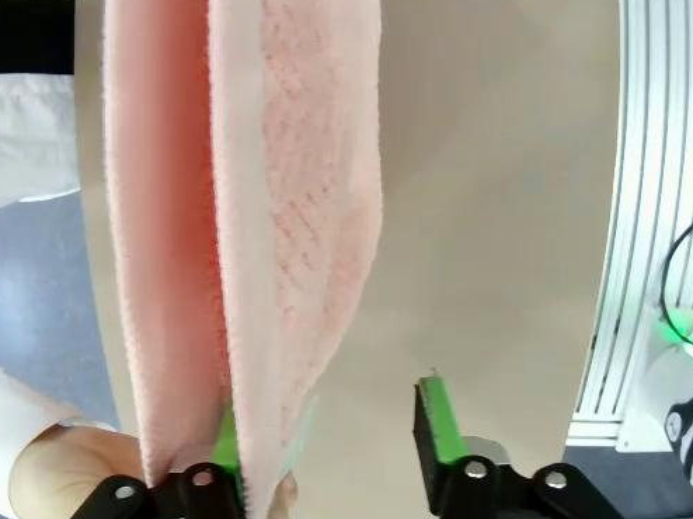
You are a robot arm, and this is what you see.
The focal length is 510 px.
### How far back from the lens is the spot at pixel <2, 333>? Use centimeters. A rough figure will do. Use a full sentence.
Relative to the camera, the spot at pixel <2, 333> sits at a depth of 180 cm.

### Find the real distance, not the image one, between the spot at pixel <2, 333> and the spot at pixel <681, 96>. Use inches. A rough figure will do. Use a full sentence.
Taking depth into account, the spot at pixel <2, 333> and the spot at pixel <681, 96> are 92 in apart.

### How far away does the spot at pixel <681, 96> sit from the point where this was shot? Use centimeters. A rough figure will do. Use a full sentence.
Relative to the camera, the spot at pixel <681, 96> sits at a depth of 53 cm.

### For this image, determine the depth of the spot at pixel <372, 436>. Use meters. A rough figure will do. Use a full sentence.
The spot at pixel <372, 436> is at a depth of 0.58 m.

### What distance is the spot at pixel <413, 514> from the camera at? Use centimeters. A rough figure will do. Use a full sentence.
The spot at pixel <413, 514> is at a depth of 61 cm.

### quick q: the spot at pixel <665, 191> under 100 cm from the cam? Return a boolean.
True

